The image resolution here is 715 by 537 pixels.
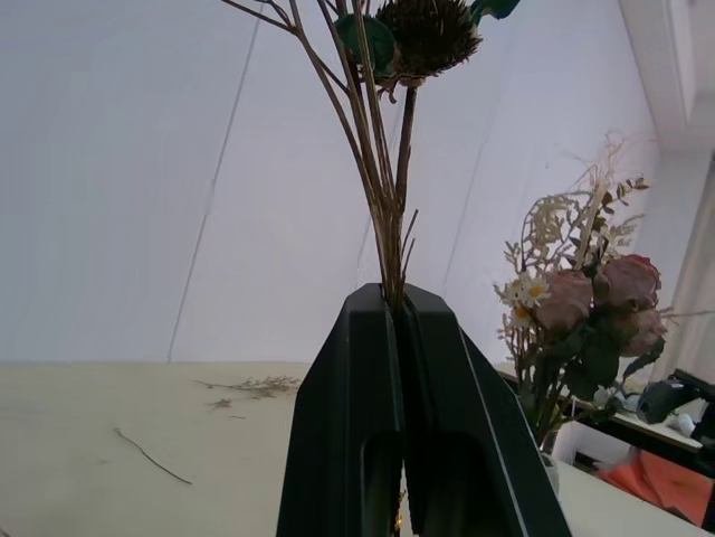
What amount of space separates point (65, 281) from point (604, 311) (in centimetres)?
58.9

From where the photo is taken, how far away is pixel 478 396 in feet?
0.209

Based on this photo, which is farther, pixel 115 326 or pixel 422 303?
pixel 115 326

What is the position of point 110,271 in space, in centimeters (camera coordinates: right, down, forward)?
(-32.8, 0.1, 58.1)

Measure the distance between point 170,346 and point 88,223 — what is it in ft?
0.700

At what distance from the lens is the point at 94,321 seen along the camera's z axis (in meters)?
0.582

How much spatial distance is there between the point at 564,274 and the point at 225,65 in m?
0.536

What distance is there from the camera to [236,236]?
2.273ft

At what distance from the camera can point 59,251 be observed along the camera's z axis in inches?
21.10

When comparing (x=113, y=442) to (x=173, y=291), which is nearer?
(x=113, y=442)

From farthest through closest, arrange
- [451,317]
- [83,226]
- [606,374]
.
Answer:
1. [83,226]
2. [606,374]
3. [451,317]

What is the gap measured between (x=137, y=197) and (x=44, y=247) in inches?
4.91

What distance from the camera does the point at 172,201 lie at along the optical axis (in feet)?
2.014

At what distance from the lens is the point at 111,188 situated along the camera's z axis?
1.830 ft

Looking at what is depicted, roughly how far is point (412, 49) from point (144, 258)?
0.592 metres

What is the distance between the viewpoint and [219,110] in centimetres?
62.4

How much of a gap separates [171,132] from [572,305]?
0.536 m

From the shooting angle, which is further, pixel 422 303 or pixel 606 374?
pixel 606 374

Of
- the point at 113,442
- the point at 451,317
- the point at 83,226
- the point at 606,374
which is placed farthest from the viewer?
the point at 83,226

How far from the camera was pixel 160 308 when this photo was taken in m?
0.638

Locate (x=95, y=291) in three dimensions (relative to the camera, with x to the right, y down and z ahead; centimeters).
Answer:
(-34.4, 2.8, 57.4)

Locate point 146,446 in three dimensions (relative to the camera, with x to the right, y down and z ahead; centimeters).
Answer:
(-19.4, 16.3, 40.2)

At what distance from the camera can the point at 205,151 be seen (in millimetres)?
626
